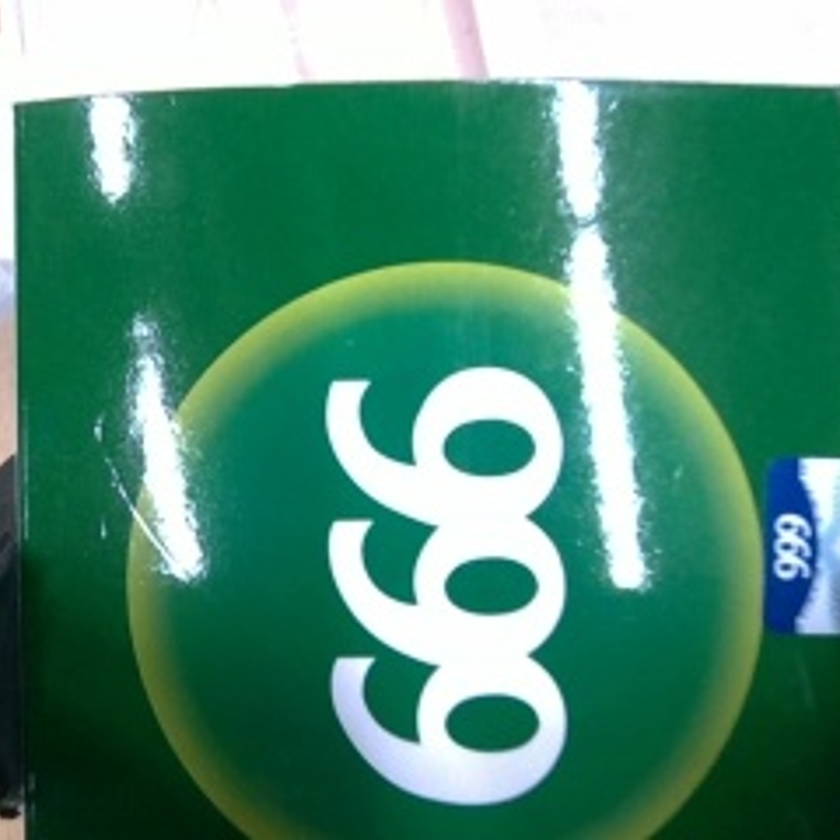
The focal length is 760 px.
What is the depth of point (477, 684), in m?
0.068
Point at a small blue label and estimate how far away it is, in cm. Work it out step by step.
Pixel: (820, 488)
Edge pixels: (812, 631), (824, 460)
Size in the image = sqrt((824 - 812)**2 + (631 - 460)**2) = 171 px
Physical size ~ 1.6 cm
Depth = focal length * physical size / size in the image = 760 * 1.6 / 171 = 7.1 cm
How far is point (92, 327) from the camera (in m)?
0.068
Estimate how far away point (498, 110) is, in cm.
6.6
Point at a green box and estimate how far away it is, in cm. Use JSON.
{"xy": [439, 320], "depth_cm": 6.7}
